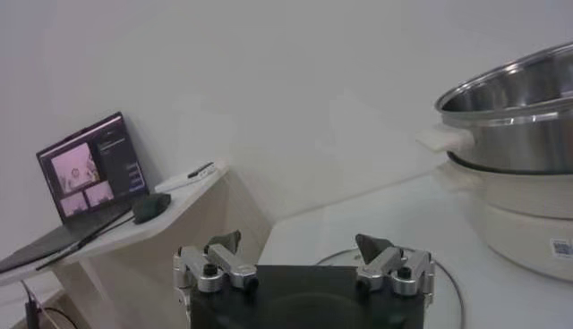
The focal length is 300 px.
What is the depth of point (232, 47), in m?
0.734
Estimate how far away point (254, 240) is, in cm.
87.4
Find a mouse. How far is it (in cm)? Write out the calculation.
Location: (149, 206)
Opposite edges: (134, 215), (170, 197)
Span in the image = √((170 − 134)² + (215 − 197)²) = 40 px
Real span ≈ 7.7 cm
Distance from the camera = focal length × real span / span in the image = 300 × 7.7 / 40 = 57.8 cm
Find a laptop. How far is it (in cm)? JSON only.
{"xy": [90, 167], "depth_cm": 88.7}
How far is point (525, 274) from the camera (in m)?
0.369
